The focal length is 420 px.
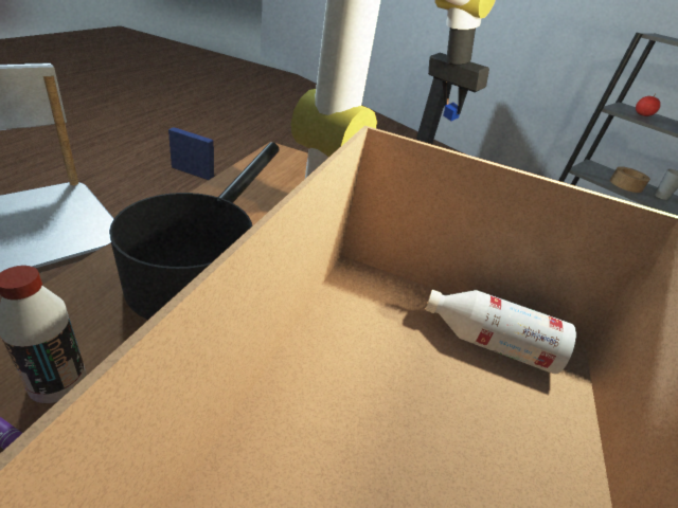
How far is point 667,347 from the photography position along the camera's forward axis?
0.424 meters

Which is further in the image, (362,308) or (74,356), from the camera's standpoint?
(362,308)

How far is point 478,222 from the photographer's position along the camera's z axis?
0.575 meters

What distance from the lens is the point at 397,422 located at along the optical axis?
1.504 ft

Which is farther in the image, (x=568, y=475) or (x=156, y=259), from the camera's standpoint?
(x=156, y=259)

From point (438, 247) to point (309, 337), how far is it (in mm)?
233

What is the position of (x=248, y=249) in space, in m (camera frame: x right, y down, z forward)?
(-0.071, -0.004, 0.325)

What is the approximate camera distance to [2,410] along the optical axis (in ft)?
1.324

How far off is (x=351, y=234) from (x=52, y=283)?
41.5 cm

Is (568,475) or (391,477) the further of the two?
(568,475)

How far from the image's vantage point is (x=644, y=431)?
1.356ft

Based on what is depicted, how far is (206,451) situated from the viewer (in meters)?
0.390

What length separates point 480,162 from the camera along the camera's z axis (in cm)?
53.2

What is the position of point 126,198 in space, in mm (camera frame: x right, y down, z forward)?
(-1145, -300, 2247)

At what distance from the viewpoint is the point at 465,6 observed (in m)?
0.872

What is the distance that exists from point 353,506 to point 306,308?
25.6 centimetres

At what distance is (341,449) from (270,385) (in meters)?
0.105

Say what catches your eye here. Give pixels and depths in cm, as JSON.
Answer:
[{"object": "pot", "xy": [177, 238], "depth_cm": 62.7}, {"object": "bottle", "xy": [38, 336], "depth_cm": 36.5}]
